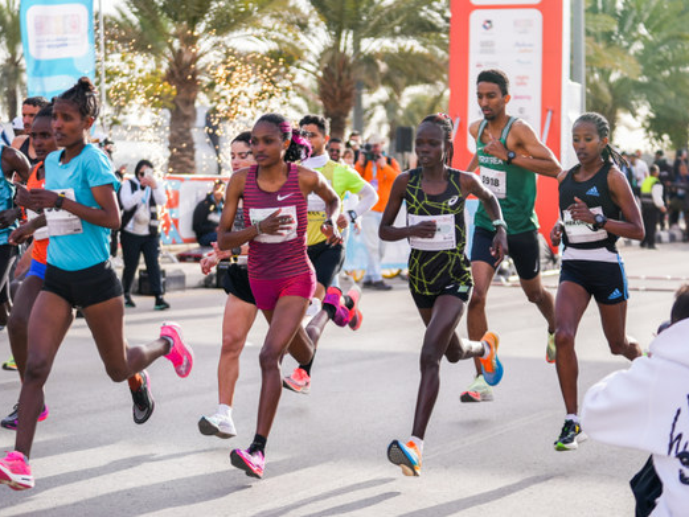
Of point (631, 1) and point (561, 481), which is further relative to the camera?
point (631, 1)

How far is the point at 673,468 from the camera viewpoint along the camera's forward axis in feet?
11.3

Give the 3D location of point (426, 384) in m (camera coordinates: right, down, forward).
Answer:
(0.41, 0.63, 6.12)

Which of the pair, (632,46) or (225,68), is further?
(632,46)

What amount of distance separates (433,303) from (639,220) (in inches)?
48.6

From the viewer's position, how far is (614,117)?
43.5 meters

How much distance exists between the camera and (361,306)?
14418 mm

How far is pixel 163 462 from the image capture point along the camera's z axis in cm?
632

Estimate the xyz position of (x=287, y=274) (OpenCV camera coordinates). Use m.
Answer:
(-0.29, 0.08, 6.22)

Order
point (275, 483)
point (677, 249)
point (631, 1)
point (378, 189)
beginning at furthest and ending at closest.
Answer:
point (631, 1)
point (677, 249)
point (378, 189)
point (275, 483)

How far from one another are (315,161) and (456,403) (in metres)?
2.06

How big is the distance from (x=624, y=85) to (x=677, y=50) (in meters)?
2.34

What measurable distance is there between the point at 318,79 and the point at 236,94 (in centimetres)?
282

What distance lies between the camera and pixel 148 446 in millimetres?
6710

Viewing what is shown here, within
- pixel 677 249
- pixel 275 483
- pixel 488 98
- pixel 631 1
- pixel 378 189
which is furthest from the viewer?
pixel 631 1

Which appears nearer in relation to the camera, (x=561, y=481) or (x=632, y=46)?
(x=561, y=481)

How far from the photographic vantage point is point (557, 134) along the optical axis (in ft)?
56.7

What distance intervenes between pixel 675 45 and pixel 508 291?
28931 millimetres

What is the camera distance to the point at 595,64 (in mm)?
34405

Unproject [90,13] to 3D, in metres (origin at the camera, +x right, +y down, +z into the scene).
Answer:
(-3.62, -3.49, 17.29)

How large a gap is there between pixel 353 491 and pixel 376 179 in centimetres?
1168

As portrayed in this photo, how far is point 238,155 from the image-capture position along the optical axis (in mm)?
7710

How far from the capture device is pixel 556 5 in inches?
685
